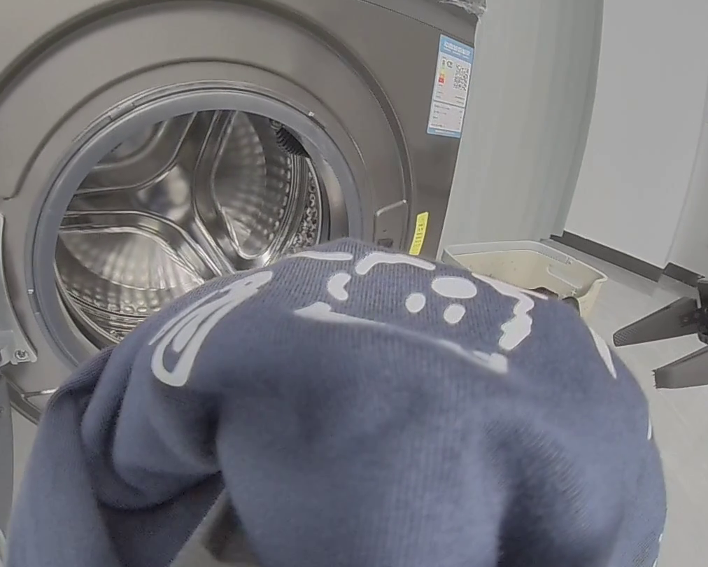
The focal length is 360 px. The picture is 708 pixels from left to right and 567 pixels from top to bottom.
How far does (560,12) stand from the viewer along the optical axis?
4.525 ft

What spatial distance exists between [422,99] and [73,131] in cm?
32.7

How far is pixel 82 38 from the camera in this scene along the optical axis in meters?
0.163

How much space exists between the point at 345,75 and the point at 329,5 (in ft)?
0.214

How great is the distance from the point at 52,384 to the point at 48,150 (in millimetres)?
208

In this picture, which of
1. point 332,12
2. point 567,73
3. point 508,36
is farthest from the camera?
point 567,73

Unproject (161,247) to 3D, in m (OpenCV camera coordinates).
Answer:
(-0.314, -0.054, 0.541)

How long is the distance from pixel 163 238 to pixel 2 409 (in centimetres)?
39.3

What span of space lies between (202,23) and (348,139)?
0.560ft

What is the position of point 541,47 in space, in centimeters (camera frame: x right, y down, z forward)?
(90.6, -104.9, 138.3)

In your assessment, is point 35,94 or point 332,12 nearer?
point 35,94

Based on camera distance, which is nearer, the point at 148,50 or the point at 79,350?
the point at 148,50

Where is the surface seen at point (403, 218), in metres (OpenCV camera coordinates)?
(0.058, -0.076, 0.422)

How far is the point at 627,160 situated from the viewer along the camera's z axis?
1877 mm

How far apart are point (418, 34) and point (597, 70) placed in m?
2.390

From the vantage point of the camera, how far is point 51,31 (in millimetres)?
145

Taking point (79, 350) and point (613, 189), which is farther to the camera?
point (613, 189)

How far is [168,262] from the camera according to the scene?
0.561m

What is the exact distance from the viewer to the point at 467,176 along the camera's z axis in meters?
1.436

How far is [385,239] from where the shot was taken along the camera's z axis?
421 mm

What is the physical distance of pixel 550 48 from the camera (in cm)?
143.8

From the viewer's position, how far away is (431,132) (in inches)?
15.05

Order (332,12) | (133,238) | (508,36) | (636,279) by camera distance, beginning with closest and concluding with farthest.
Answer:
(332,12), (133,238), (508,36), (636,279)
